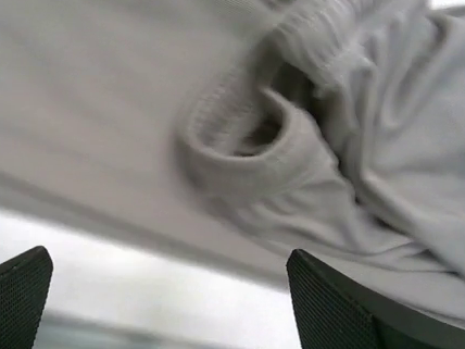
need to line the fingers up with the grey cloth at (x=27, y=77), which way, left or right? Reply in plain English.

It's left for the grey cloth at (x=27, y=77).

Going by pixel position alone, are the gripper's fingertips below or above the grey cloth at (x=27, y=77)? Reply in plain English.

In the image, the gripper's fingertips are below the grey cloth at (x=27, y=77).

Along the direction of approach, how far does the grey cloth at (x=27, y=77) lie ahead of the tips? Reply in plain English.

11.0 cm forward.

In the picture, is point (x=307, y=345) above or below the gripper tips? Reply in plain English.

Point (x=307, y=345) appears below the gripper tips in the picture.

